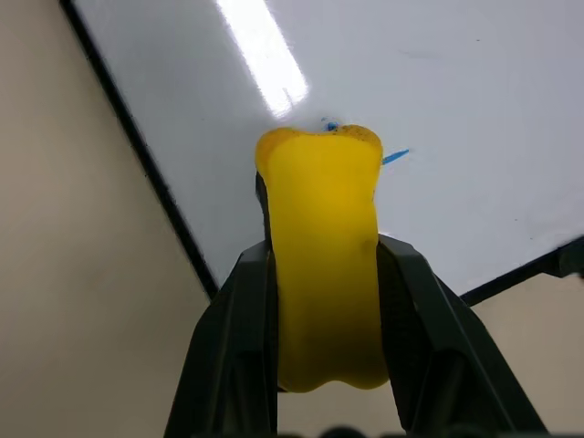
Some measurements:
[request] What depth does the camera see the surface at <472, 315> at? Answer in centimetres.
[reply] about 6.7 centimetres
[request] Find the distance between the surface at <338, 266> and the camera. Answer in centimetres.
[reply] about 8.4 centimetres
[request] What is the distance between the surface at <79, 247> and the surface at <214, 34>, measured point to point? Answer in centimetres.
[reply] about 8.1 centimetres
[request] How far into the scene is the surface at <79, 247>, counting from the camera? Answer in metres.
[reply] about 0.117 metres
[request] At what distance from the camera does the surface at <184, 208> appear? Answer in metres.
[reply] about 0.114 metres
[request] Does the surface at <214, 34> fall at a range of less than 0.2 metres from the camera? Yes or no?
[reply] yes
